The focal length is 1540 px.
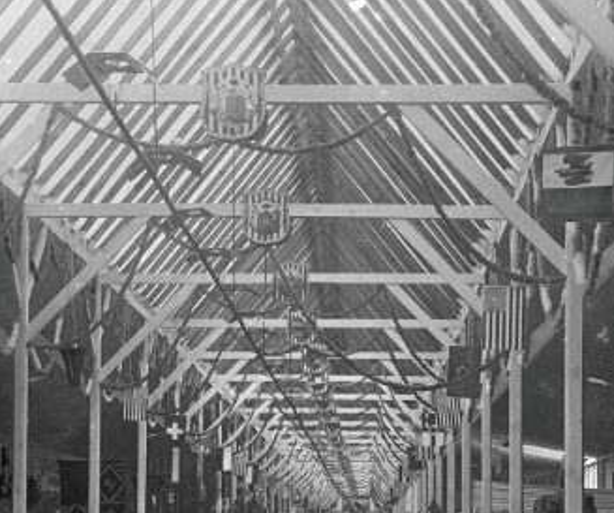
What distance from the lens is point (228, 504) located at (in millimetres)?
37822

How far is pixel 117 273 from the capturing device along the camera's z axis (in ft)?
72.6

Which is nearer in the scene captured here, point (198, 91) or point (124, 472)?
point (198, 91)

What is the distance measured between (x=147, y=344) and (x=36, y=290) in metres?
4.02

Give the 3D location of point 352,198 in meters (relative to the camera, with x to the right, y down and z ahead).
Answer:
(0.69, -0.89, 23.88)

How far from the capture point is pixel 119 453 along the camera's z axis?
38070 millimetres

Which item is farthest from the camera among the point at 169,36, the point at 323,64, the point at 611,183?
the point at 323,64

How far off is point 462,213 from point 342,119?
10.9 ft

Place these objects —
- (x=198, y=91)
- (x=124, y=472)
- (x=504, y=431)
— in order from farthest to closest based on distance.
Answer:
(x=504, y=431)
(x=124, y=472)
(x=198, y=91)

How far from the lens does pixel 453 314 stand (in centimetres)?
2584

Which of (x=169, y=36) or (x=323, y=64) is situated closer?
(x=169, y=36)

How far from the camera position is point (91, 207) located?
57.0 ft

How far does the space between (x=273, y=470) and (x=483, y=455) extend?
119 ft

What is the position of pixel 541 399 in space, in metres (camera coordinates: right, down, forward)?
(4.46, 2.72, 29.38)

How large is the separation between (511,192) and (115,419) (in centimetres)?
1841

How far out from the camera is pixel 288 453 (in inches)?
2352

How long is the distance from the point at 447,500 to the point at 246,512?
37.6 ft

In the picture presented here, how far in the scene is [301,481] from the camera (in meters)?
76.1

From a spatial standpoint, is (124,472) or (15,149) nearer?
(15,149)

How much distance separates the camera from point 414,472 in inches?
1865

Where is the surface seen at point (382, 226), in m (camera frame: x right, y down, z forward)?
(1.16, -0.46, 23.94)

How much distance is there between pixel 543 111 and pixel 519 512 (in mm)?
4820

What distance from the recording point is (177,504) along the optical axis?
95.5ft
